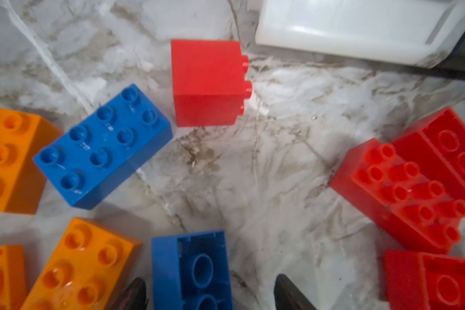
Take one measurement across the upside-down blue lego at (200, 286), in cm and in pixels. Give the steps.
Real span ≈ 3.6 cm
Edges: (153, 288), (230, 285)
Span in pixels = sqrt((230 - 153)^2 + (288 - 285)^2) = 77 px
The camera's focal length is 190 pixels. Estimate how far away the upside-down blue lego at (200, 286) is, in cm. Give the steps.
Distance from the camera = focal length * real span / span in pixels = 190 * 3.6 / 77 = 8.9 cm
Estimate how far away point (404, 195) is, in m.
0.108
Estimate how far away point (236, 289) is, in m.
0.108
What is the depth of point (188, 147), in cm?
12.4
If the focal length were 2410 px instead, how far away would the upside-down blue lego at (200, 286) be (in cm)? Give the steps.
Distance from the camera = focal length * real span / span in pixels = 2410 * 3.6 / 77 = 112.7 cm
